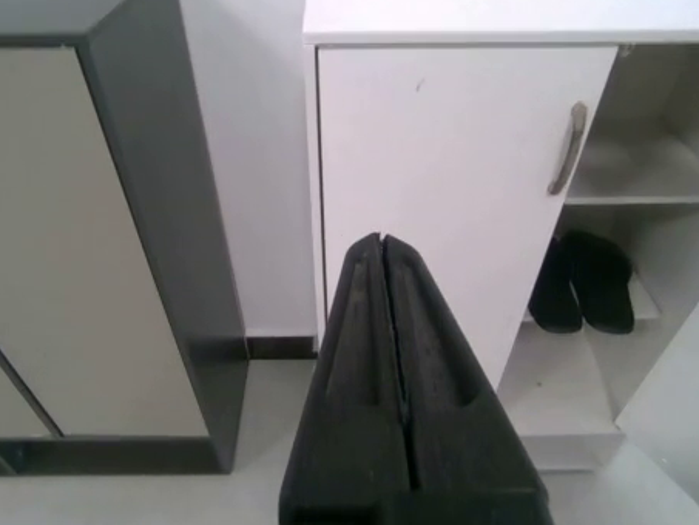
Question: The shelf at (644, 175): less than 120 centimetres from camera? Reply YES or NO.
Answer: YES

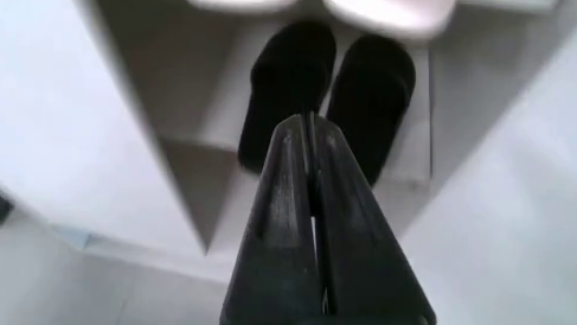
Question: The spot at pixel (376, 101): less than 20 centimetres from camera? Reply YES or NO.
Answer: NO

